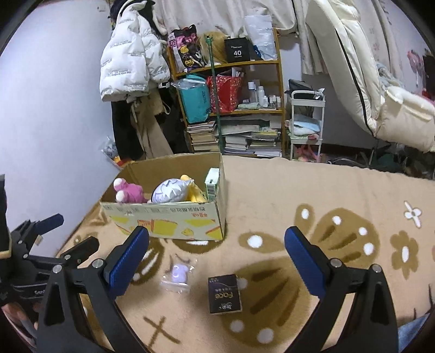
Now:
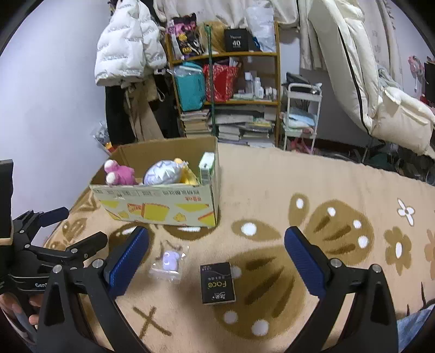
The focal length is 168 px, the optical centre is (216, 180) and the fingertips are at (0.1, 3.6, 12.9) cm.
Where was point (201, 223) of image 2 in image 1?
[209, 237]
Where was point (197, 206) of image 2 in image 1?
[204, 221]
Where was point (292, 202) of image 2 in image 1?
[297, 213]
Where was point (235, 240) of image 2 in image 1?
[241, 253]
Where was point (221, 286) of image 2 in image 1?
[228, 297]
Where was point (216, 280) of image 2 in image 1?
[223, 291]
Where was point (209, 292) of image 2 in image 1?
[216, 302]
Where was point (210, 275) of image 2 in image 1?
[217, 287]
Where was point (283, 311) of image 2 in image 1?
[288, 319]
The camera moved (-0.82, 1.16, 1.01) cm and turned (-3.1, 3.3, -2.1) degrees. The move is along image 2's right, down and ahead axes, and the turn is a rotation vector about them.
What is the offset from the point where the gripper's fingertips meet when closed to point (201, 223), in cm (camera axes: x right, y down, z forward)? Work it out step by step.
In image 1: (209, 237)
Lens distortion: small
With the camera's turn undone = (209, 237) rotated by (3.1, -3.3, 2.1) degrees = (198, 227)
Shift in y = 227 − 223 = 4 px, too small to triangulate
Depth by eye ≈ 30.2 cm
Right of the camera ≈ -2.8 cm
Down from the camera ≈ 7.9 cm
From the fingertips = (right, down, depth) − fingertips = (-2.8, 7.9, 30.2) − (0.1, 3.6, 12.9) = (-2.9, 4.3, 17.3) cm
Would the fingertips close on that exact spot? no
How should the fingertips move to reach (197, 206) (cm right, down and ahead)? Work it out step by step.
In image 1: (204, 221)
Lens distortion: small
With the camera's turn undone = (204, 221) rotated by (3.1, -3.3, 2.1) degrees = (193, 211)
Shift in y = 211 − 206 = 5 px, too small to triangulate
Depth by eye ≈ 26.8 cm
Right of the camera = (x − centre x) × depth / focal length = (197 − 216) × 26.8 / 168 = -3.0 cm
Down from the camera = (y − centre y) × depth / focal length = (206 − 180) × 26.8 / 168 = 4.1 cm
From the fingertips = (right, down, depth) − fingertips = (-3.0, 4.1, 26.8) − (0.1, 3.6, 12.9) = (-3.1, 0.5, 13.9) cm
Would the fingertips close on that exact spot? no
